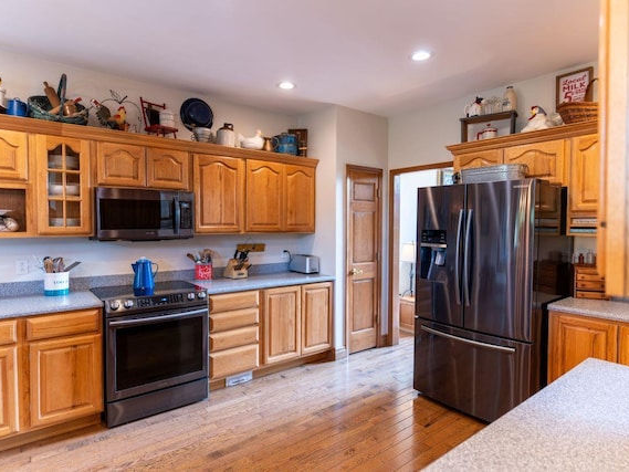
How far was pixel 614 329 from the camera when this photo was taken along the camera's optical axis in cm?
243

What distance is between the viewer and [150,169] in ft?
10.1

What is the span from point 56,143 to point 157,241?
3.61 feet

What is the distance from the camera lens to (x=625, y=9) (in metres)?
0.53

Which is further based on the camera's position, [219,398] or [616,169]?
[219,398]

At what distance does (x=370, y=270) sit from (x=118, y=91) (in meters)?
3.04

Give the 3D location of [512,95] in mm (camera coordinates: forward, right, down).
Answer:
(3243, 1649, -1171)

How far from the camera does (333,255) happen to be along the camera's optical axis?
401 cm

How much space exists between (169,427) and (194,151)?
2.17m

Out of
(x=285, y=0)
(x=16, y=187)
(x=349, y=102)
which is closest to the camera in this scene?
(x=285, y=0)

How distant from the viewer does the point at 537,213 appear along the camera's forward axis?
2537 millimetres

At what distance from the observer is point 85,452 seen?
2.38 metres

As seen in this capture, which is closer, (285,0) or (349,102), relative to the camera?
(285,0)

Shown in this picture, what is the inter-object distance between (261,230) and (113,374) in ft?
5.77

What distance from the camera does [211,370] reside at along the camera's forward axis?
3169 mm

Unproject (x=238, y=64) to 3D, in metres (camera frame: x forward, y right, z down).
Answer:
(2.92, -0.59, -1.31)

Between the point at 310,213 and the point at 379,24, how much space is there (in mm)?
2105

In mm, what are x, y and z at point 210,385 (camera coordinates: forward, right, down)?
(3275, -894, 1283)

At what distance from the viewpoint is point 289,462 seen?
232 centimetres

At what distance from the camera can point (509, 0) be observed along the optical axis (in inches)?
82.2

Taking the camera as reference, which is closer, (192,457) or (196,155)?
(192,457)

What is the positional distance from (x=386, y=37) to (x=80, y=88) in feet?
7.86

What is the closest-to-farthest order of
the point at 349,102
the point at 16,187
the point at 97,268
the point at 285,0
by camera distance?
the point at 285,0 < the point at 16,187 < the point at 97,268 < the point at 349,102
